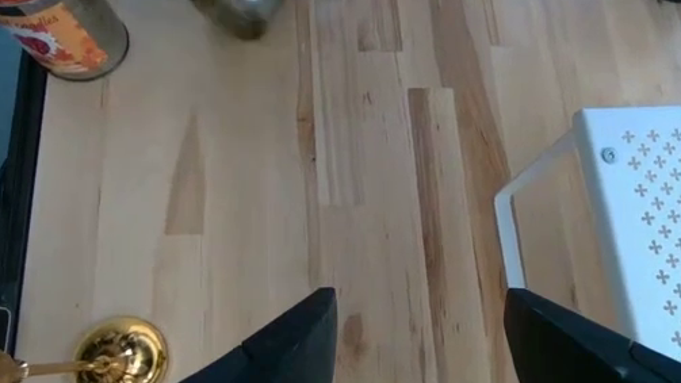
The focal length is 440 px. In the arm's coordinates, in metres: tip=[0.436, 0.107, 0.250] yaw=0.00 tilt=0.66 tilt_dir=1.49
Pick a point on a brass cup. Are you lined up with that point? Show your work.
Brass cup: at (118, 366)
Where the gripper would land, going straight down: (383, 345)
Error right in the picture ≈ -0.192 m
Error up in the picture ≈ -0.016 m
Picture right, in the arm's axes = (cos(yaw), sin(yaw)) = (cos(0.00), sin(0.00)) = (1.000, 0.000)
Picture up, in the arm's axes = (-sin(yaw), cos(yaw)) = (0.000, 1.000)
Move = error right · picture right + error up · picture up = -0.192 · (1.000, 0.000) + (-0.016) · (0.000, 1.000) = (-0.192, -0.016) m
New position = tip + move = (0.436, 0.107) + (-0.192, -0.016) = (0.244, 0.091) m
Distance to move = √((-0.192)² + (-0.016)²) = 0.193 m
Lined up (within 0.02 m)? 0.193 ≥ 0.02, so no
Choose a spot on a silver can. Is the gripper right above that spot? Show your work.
Silver can: at (68, 27)
Where the gripper would land, going straight down: (383, 345)
Error right in the picture ≈ -0.243 m
Error up in the picture ≈ 0.227 m
Picture right, in the arm's axes = (cos(yaw), sin(yaw)) = (cos(0.00), sin(0.00)) = (1.000, 0.000)
Picture up, in the arm's axes = (-sin(yaw), cos(yaw)) = (0.000, 1.000)
Move = error right · picture right + error up · picture up = -0.243 · (1.000, 0.000) + 0.227 · (0.000, 1.000) = (-0.243, 0.227) m
New position = tip + move = (0.436, 0.107) + (-0.243, 0.227) = (0.193, 0.334) m
Distance to move = √((-0.243)² + 0.227²) = 0.333 m
Lined up (within 0.02 m)? 0.333 ≥ 0.02, so no
